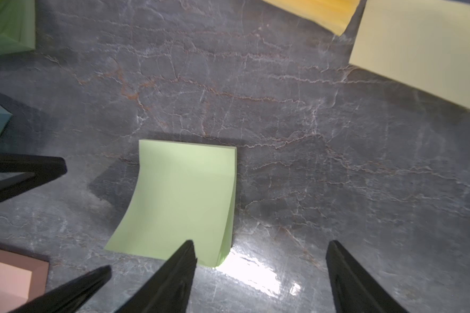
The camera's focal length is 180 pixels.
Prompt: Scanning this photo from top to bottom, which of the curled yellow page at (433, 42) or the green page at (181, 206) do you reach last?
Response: the green page

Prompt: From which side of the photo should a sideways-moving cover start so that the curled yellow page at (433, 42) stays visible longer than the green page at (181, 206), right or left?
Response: left

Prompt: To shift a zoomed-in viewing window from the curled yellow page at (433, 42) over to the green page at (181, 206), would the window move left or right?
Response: left

